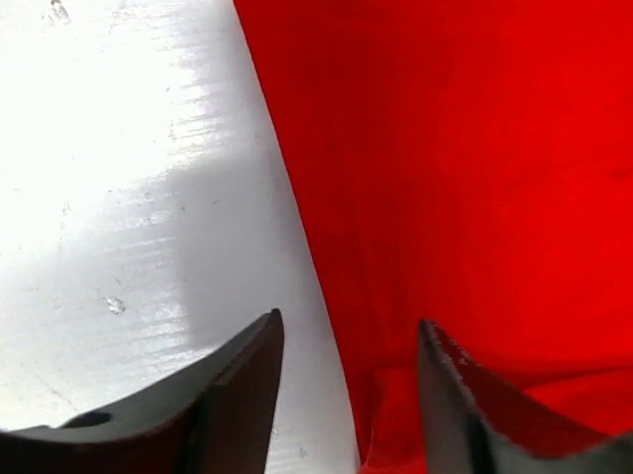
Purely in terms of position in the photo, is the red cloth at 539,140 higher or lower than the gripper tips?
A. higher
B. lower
A.

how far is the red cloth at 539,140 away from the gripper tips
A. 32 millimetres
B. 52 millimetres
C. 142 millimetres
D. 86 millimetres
D.

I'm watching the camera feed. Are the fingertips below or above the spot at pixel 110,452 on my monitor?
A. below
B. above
B.

